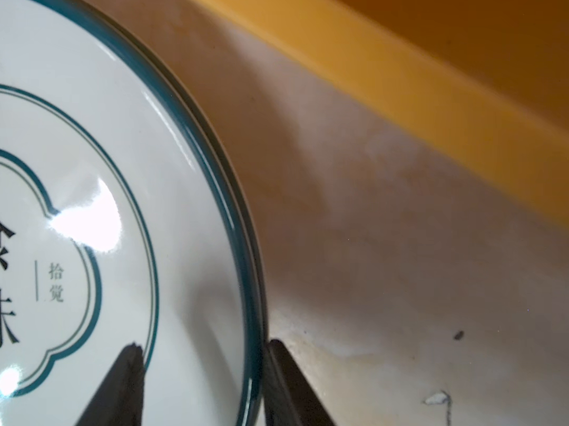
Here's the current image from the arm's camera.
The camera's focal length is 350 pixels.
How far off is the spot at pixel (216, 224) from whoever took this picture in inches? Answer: ~4 inches
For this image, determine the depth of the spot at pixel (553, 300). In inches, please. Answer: ~5 inches
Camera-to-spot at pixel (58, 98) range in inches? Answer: ~4 inches
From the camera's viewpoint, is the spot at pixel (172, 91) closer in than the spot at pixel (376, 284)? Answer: yes
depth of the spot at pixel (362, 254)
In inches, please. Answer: ~5 inches
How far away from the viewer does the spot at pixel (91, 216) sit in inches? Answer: ~4 inches
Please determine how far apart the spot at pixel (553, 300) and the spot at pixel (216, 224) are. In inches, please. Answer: ~4 inches
